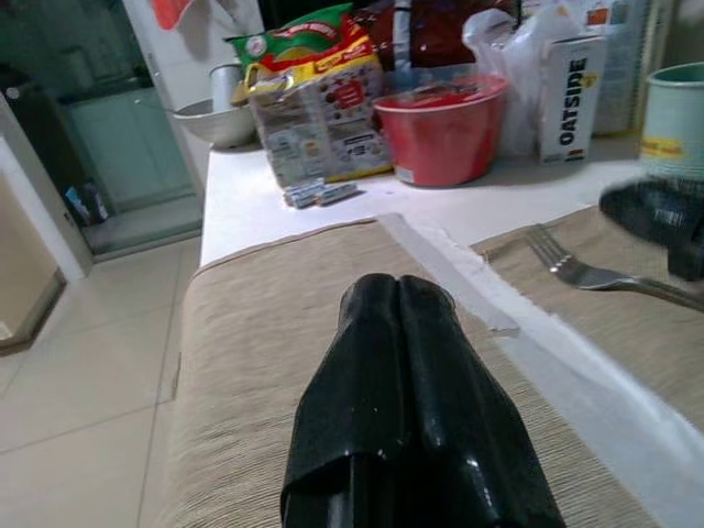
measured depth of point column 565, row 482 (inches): 7
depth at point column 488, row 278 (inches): 12
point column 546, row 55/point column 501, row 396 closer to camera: point column 501, row 396
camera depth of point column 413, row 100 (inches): 17
